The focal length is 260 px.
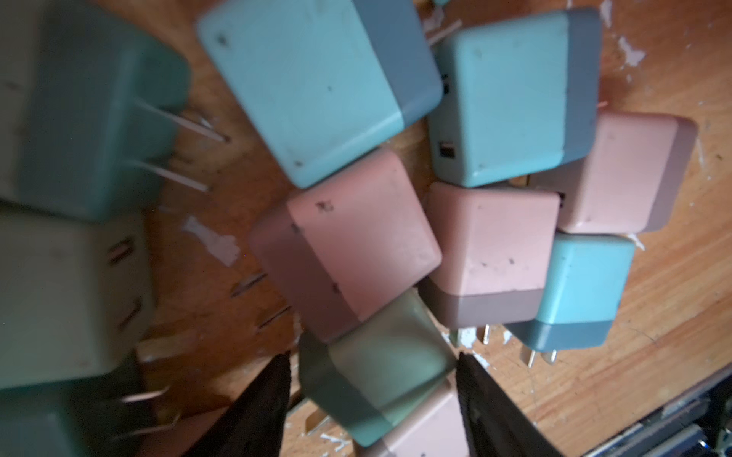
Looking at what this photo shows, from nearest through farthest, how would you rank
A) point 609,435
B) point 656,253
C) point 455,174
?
point 455,174 → point 656,253 → point 609,435

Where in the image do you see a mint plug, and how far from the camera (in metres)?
(388,344), 0.080 metres

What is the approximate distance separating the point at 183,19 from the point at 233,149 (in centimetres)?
3.3

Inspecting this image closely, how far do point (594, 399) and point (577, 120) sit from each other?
0.609 ft

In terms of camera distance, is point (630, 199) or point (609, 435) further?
point (609, 435)

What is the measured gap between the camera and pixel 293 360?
0.105 meters

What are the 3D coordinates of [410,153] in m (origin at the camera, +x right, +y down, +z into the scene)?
(0.015, -0.023, 0.094)

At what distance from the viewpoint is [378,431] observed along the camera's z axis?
0.291 feet

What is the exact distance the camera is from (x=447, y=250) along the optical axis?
0.272 ft

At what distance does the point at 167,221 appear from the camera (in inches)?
3.18

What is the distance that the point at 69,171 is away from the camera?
52 millimetres

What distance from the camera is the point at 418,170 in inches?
3.81

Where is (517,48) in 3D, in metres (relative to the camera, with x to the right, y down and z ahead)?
(0.039, -0.043, 0.068)

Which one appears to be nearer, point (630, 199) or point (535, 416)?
point (630, 199)

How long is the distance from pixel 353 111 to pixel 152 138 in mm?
49

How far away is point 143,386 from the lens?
9.2cm

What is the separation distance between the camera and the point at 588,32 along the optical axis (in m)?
0.071
